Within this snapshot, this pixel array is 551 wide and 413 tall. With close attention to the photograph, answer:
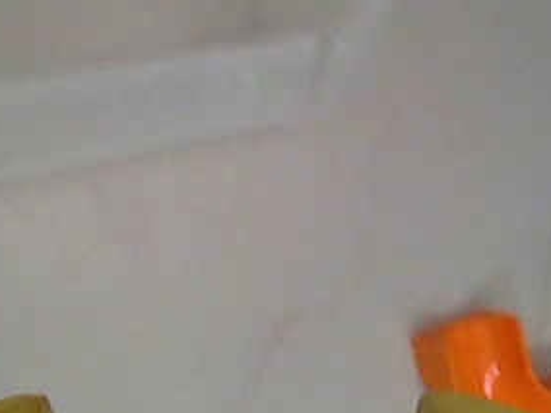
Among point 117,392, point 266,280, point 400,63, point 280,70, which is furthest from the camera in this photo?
point 400,63

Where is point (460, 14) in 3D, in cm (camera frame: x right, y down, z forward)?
(6.7, -7.0, 27.9)

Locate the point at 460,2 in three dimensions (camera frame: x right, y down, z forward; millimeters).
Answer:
(68, -75, 280)

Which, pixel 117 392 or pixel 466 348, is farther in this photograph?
pixel 466 348

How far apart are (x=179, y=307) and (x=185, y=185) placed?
3.7 cm

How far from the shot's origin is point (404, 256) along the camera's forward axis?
26.5 cm

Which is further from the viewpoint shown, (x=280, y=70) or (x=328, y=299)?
(x=328, y=299)

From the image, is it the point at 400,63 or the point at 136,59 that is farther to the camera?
the point at 400,63

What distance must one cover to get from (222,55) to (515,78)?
143mm

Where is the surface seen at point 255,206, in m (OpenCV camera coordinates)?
(-0.007, 0.000, 0.242)

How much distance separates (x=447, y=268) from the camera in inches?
10.74

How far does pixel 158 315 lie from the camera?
22.7 cm

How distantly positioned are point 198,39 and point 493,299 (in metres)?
0.141

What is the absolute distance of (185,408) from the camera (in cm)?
23.0

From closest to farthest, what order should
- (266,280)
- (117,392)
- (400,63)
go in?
(117,392) → (266,280) → (400,63)

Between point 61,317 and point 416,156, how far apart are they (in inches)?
5.17

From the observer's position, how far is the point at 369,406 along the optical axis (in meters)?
0.257

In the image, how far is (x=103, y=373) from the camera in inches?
8.66

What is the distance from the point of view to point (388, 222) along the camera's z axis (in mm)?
263

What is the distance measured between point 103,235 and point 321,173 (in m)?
0.075

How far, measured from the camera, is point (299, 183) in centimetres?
24.9

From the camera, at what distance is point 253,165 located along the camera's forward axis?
0.794 feet
